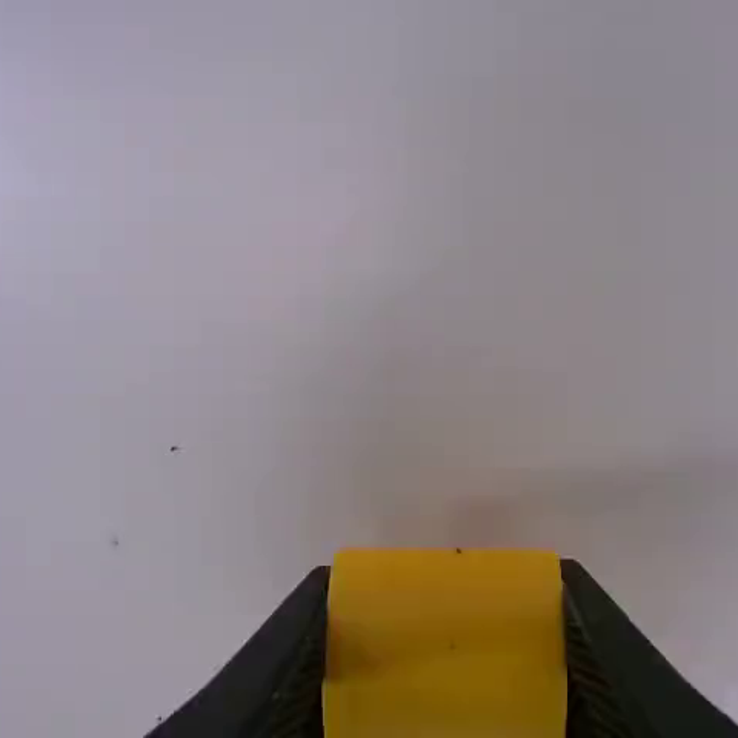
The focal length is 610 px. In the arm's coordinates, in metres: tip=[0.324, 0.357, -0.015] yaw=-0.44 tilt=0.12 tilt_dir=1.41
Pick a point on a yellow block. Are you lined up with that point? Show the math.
Yellow block: at (446, 663)
Spot straight below the gripper: (450, 597)
Error right in the picture ≈ 0.000 m
Error up in the picture ≈ 0.004 m
Picture right, in the arm's axes = (cos(yaw), sin(yaw)) = (cos(-0.44), sin(-0.44)) = (0.905, -0.426)
Picture up, in the arm's axes = (-sin(yaw), cos(yaw)) = (0.426, 0.905)
Move = error right · picture right + error up · picture up = 0.000 · (0.905, -0.426) + 0.004 · (0.426, 0.905) = (0.002, 0.004) m
Target = tip + move = (0.324, 0.357) + (0.002, 0.004) = (0.326, 0.361) m
Length of the move = √(0.002² + 0.004²) = 0.004 m
Lined up (within 0.02 m)? 0.004 < 0.02, so yes
